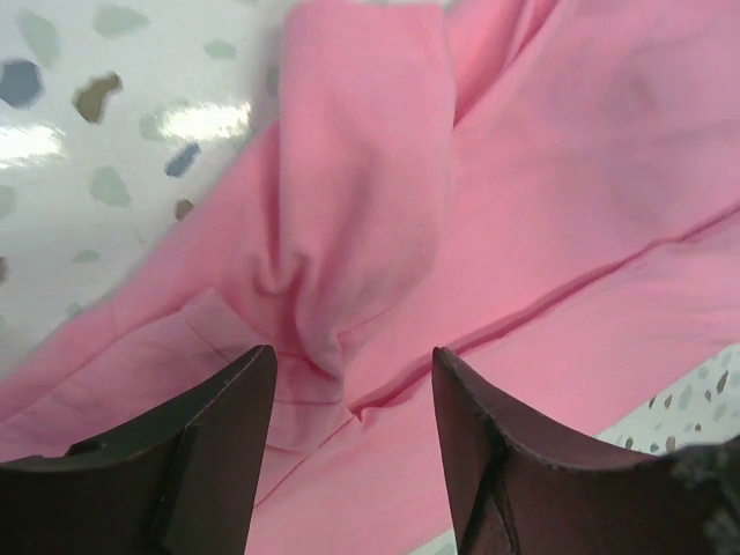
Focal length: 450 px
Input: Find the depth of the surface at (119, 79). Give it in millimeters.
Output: 159
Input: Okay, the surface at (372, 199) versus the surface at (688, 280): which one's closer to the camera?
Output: surface at (372, 199)
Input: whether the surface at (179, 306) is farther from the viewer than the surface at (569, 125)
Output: No.
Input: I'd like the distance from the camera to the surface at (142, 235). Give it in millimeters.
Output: 171
